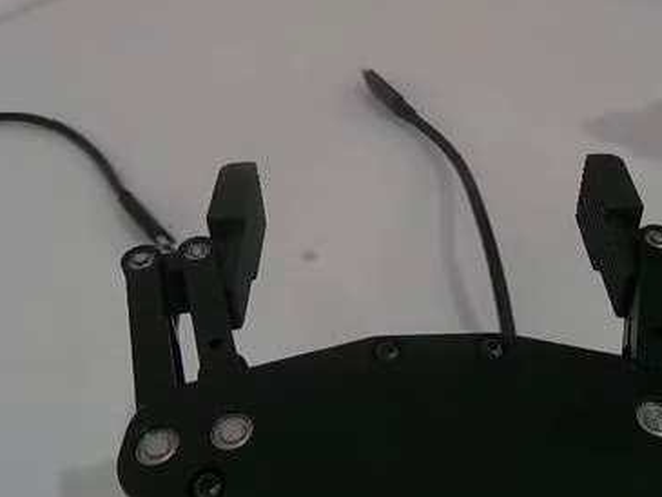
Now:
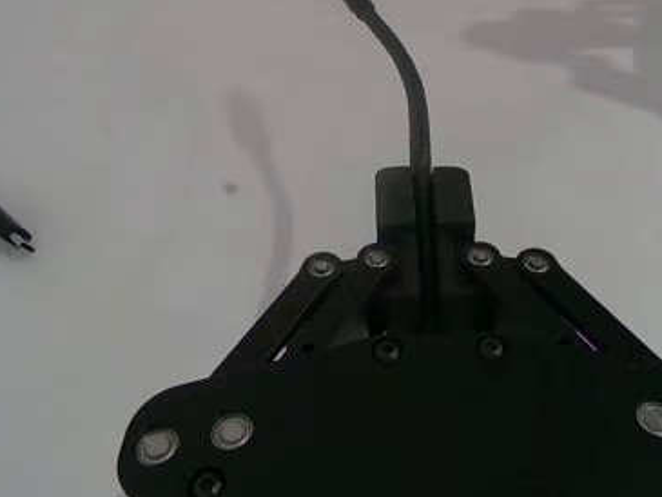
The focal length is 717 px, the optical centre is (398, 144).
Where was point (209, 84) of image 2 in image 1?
[322, 155]
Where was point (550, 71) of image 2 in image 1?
out of view
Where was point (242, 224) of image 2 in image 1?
[310, 298]
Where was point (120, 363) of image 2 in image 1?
hidden
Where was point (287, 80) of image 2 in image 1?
[396, 158]
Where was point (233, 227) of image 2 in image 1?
[301, 301]
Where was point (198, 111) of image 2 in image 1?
[304, 180]
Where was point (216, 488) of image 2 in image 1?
on the gripper
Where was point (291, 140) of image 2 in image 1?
[381, 219]
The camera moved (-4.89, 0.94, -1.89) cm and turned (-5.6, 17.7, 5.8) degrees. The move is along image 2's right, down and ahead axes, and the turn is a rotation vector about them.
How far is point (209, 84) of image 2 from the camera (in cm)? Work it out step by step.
Match in image 1: (322, 155)
Lens distortion: small
With the camera's turn undone = (322, 155) rotated by (5.6, -17.7, -5.8) degrees = (80, 103)
Disparity in x = 80 - 209 = -129 px
Pixels from centre = 80 - 398 = -318 px
Depth = (focal length * move right - pixels from centre * move ahead) / disparity = (717 * (-4.89) - (-318) * (-1.89)) / (-129) = (-3506.13 - 601.02) / (-129) = -4107.15 / (-129) = 31.8 cm
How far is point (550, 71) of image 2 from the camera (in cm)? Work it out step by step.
Match in image 1: out of view, so can't triangulate
Depth ~ 32.4 cm
